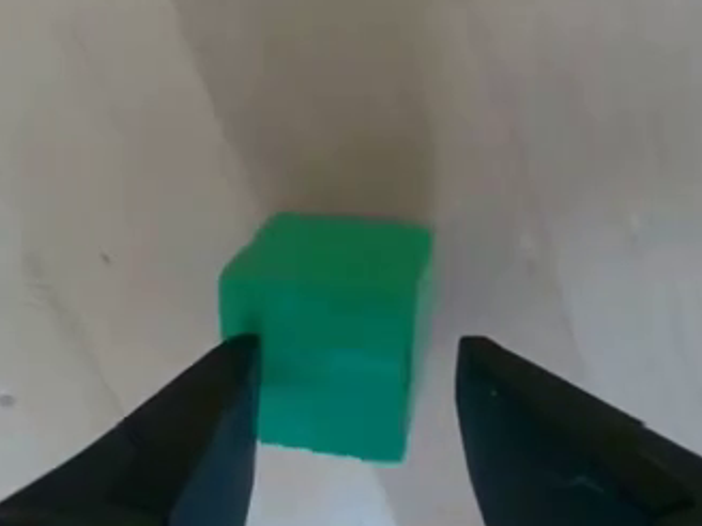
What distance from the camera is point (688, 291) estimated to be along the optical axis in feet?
0.444

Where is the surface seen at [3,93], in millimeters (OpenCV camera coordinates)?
(-66, -32, 124)

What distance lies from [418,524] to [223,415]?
10.1 cm

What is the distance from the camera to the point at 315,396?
0.110m

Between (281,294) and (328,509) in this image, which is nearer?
(281,294)

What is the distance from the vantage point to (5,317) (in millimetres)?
144

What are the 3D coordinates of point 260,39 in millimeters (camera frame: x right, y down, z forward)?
(-16, -39, 119)

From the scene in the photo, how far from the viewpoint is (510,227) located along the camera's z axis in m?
0.131

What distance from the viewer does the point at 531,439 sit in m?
0.081

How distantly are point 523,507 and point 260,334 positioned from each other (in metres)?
0.044

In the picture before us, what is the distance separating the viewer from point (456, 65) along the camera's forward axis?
0.119 meters

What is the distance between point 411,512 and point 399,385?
6.5 centimetres

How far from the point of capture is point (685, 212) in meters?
0.129

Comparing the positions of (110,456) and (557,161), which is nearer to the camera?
(110,456)

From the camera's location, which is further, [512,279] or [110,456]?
[512,279]

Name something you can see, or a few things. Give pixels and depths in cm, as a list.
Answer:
- small green block (326,328): 10.7 cm

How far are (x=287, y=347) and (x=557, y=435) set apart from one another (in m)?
0.046

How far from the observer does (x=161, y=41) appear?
119 millimetres
